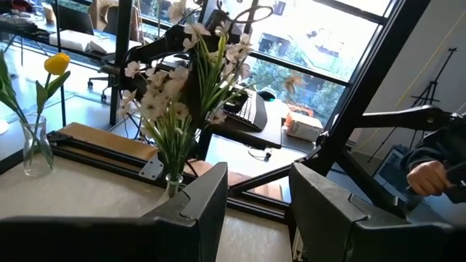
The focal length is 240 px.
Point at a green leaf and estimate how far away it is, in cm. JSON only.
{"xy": [57, 83], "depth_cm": 47.3}
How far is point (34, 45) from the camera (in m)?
2.912
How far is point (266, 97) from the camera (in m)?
1.355
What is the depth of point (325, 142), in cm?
53.6
